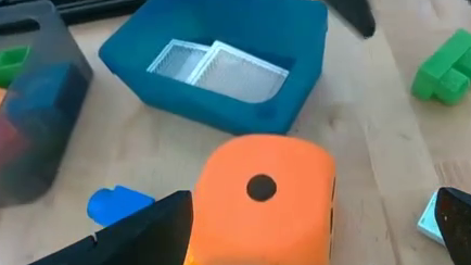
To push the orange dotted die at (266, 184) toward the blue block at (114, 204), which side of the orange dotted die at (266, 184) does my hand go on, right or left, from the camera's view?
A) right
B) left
A)
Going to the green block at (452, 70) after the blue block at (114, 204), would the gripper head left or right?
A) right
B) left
A)
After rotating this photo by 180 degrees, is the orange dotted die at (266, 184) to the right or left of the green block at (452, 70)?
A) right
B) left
A)
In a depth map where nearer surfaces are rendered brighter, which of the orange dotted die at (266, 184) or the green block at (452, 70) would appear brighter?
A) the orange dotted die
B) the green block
A)
